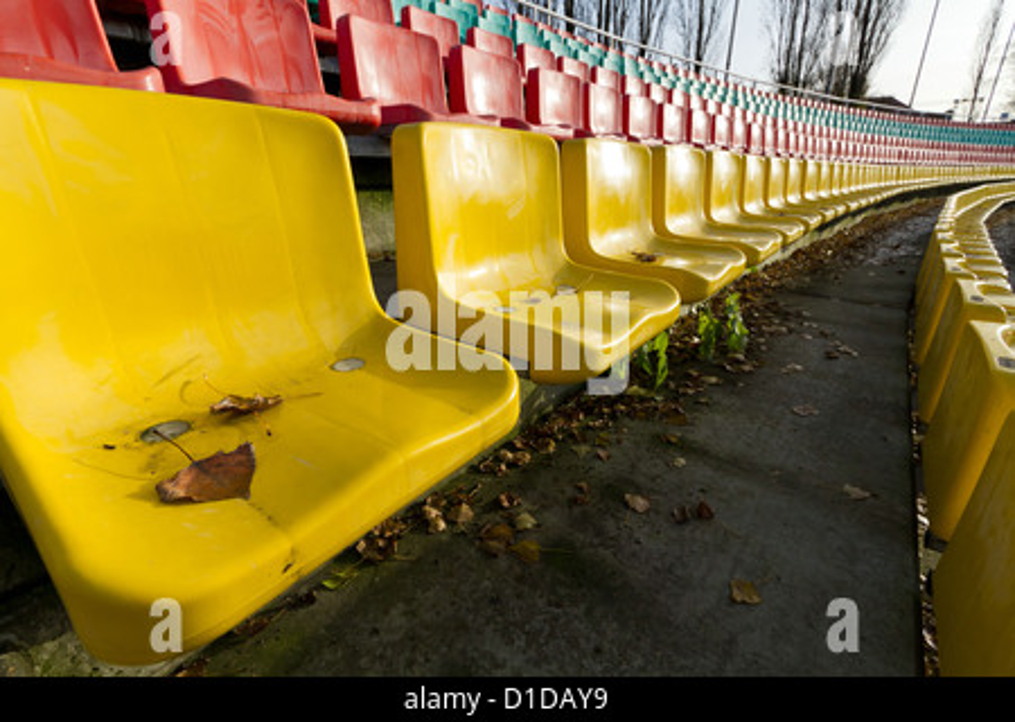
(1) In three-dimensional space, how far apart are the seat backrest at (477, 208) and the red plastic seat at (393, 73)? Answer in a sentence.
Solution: The distance is about 93.8 centimeters.
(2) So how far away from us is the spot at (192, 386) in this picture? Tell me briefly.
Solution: About 75.3 centimeters from the camera.
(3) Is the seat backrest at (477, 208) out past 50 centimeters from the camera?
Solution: Yes
